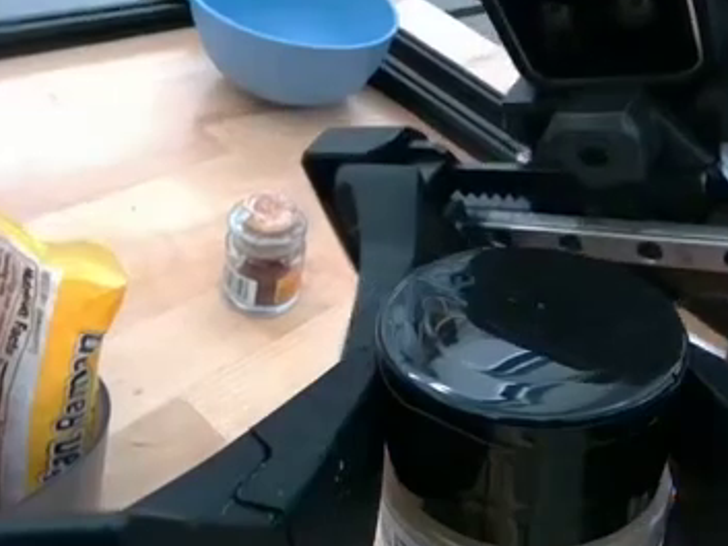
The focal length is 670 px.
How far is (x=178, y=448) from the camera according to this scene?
30.5 cm

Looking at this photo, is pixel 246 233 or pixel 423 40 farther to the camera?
pixel 423 40

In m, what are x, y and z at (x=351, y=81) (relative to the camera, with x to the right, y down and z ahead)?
(-0.008, -0.138, 0.481)

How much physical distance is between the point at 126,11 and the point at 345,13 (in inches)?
6.59

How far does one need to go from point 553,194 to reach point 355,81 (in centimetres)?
34.6

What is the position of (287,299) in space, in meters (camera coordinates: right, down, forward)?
(-0.040, 0.014, 0.367)

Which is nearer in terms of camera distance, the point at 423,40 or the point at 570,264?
the point at 570,264

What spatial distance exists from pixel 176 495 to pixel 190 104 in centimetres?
46.5

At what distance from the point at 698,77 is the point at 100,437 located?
0.198 meters

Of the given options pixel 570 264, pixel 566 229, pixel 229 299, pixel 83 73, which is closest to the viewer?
pixel 570 264

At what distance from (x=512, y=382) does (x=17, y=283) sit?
160 mm

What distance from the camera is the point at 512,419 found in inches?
3.04

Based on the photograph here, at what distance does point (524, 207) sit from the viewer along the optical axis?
0.173m

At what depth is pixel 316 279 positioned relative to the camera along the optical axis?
391 mm

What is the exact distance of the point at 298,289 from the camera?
14.62 inches

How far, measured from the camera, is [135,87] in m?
0.496

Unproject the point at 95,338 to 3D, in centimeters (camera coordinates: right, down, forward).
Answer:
(-7.4, 1.8, 20.0)

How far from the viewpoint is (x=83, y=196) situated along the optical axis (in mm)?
407

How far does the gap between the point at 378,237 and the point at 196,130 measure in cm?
33.8

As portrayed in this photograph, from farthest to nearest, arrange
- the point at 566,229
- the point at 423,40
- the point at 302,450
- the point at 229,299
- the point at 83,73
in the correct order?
the point at 423,40 > the point at 83,73 > the point at 229,299 > the point at 566,229 > the point at 302,450

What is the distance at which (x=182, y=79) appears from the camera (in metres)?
0.514

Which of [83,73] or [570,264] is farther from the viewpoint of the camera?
[83,73]

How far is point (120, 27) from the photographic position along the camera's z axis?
0.535 m
